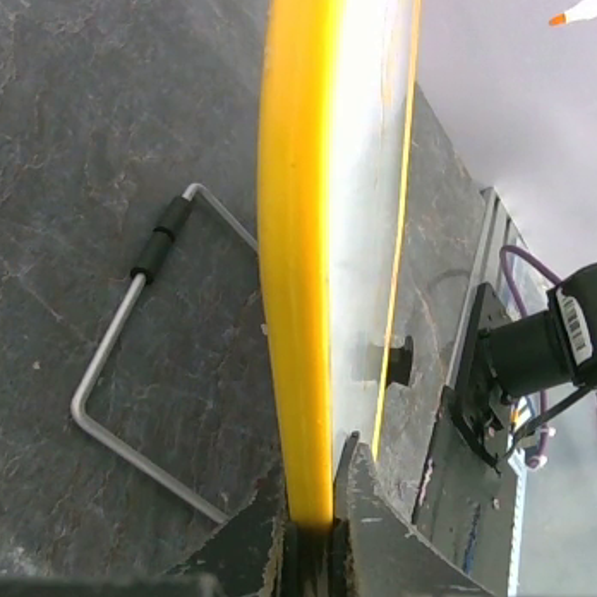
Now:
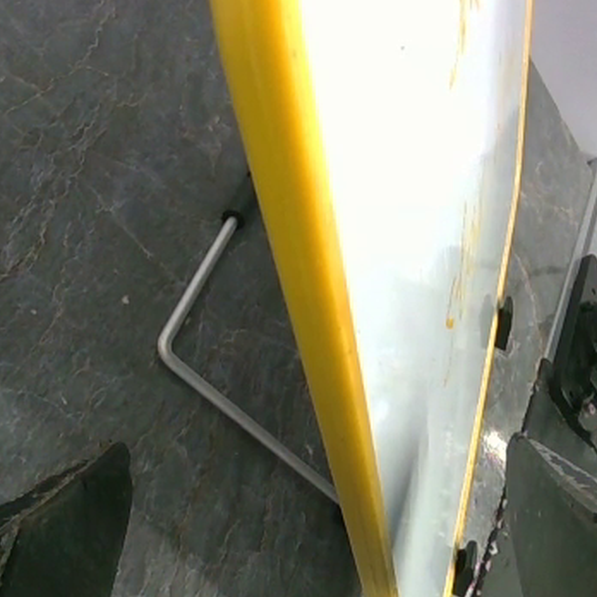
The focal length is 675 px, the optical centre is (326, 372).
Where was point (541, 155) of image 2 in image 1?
[437, 189]
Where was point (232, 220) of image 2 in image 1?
[140, 276]
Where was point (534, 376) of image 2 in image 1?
[437, 404]
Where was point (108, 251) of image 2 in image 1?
[17, 317]
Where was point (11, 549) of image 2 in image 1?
on the gripper
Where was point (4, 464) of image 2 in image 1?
out of view
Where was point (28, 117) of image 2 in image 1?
out of view
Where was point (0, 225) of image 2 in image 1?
out of view
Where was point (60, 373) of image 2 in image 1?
out of view
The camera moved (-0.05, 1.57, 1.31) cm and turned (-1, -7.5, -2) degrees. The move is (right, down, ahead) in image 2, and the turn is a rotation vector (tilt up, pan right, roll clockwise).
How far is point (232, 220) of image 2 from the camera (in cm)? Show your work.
Match in image 1: (140, 276)
Lens distortion: small
Corrected for the turn = (140, 276) rotated by (1, 7.5, 2) degrees = (235, 262)
Shift in y = 262 - 220 = 42 px
Pixels from centre = 262 - 372 = -110 px
Depth = (focal length · move down - pixels from centre · move ahead) / shift = (675 · 1.57 - (-110) · 1.31) / 42 = (1059.75 - (-144.1)) / 42 = 1203.85 / 42 = 28.7 cm
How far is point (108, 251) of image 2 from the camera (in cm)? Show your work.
Match in image 1: (17, 317)
Lens distortion: small
Corrected for the turn = (17, 317) rotated by (1, 7.5, 2) degrees = (120, 299)
Shift in y = 299 - 251 = 48 px
Pixels from centre = 299 - 372 = -73 px
Depth = (focal length · move down - pixels from centre · move ahead) / shift = (675 · 1.57 - (-73) · 1.31) / 48 = (1059.75 - (-95.63)) / 48 = 1155.38 / 48 = 24.1 cm
